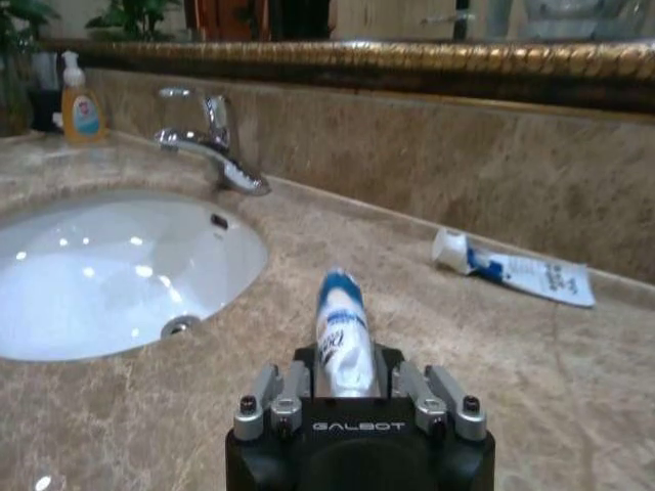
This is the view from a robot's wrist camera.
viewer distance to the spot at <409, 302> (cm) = 32.6
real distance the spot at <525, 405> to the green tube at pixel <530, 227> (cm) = Can't see any green tube.
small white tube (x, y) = <341, 331>
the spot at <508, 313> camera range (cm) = 31.1
